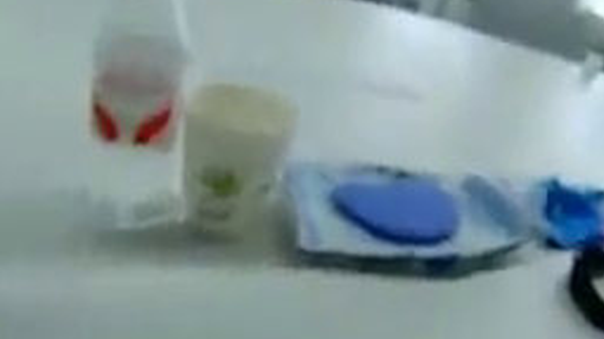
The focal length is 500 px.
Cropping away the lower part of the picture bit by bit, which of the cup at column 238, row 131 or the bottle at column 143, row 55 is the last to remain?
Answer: the bottle
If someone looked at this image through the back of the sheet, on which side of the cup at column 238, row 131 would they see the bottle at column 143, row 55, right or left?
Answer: right
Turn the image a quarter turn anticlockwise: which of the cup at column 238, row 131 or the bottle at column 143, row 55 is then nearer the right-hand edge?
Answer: the cup
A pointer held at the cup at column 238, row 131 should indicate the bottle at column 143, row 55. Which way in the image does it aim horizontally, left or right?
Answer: left
